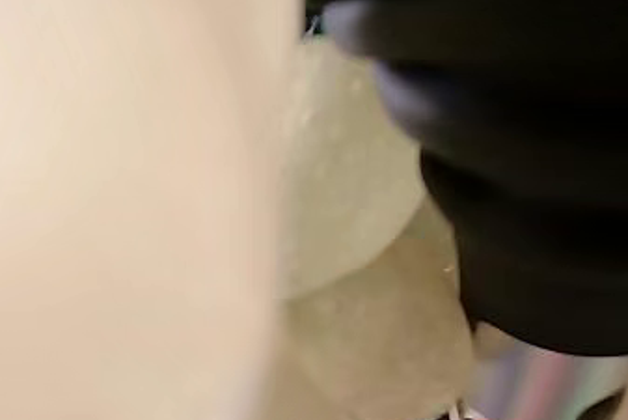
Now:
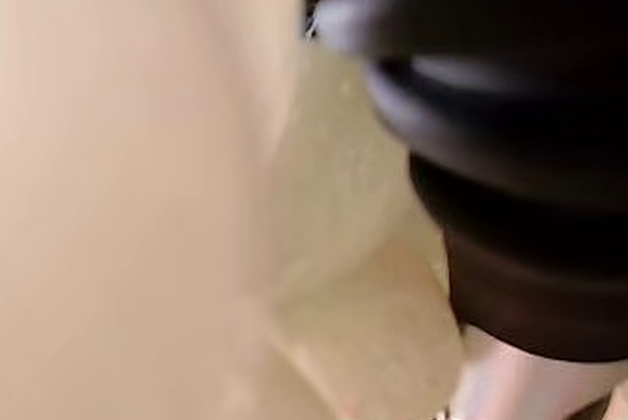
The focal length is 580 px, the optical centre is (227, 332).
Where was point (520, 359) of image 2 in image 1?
on the gripper
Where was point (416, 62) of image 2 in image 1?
on the gripper
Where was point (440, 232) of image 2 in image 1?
on the gripper
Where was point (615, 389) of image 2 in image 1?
on the gripper
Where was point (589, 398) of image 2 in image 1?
on the gripper
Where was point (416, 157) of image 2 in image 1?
on the gripper
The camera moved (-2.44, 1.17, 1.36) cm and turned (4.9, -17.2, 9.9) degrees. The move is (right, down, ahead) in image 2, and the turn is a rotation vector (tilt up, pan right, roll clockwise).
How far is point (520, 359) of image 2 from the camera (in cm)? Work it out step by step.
Same point in image 1: it moves with the camera, so can't triangulate
Depth ~ 7.9 cm
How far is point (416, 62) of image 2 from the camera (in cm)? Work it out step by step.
Same point in image 1: it moves with the camera, so can't triangulate
Depth ~ 6.4 cm
